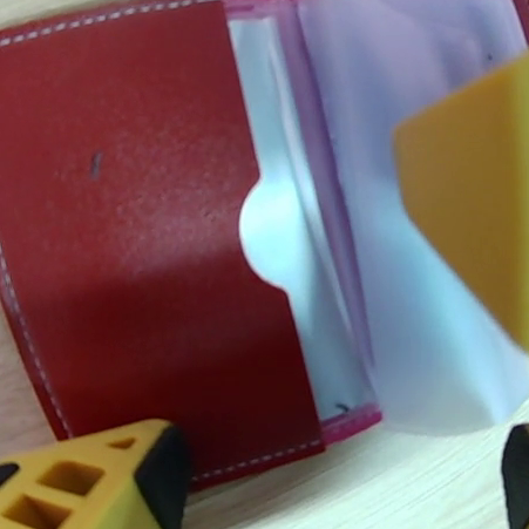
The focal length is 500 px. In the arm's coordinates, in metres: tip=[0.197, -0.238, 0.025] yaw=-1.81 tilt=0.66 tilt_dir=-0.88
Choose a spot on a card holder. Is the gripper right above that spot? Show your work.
Card holder: pixel (175, 155)
Going straight down, the gripper lands at: (316, 422)
Offset right in the picture ≈ -0.031 m
Offset up in the picture ≈ 0.058 m
Picture right, in the arm's axes = (cos(yaw), sin(yaw)) = (cos(-1.81), sin(-1.81)) = (-0.237, -0.972)
Picture up, in the arm's axes = (-sin(yaw), cos(yaw)) = (0.972, -0.237)
Move = offset right * picture right + offset up * picture up = -0.031 * (-0.237, -0.972) + 0.058 * (0.972, -0.237) = (0.064, 0.016) m
Goal = tip + move = (0.197, -0.238) + (0.064, 0.016) = (0.261, -0.222) m
Distance to move = sqrt(0.064^2 + 0.016^2) = 0.066 m
Lined up (within 0.02 m)? 0.066 >= 0.02, so no
